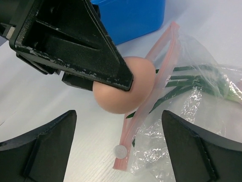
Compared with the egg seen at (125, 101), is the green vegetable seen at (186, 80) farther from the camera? Yes.
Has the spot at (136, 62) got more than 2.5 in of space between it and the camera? Yes.
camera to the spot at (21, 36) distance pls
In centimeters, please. Roughly 11.1 cm.
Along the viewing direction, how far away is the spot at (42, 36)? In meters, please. Roughly 0.125 m.
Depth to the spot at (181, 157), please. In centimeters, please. Roughly 10.3 cm.
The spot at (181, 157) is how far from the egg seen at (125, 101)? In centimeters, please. Roughly 5.5 cm.
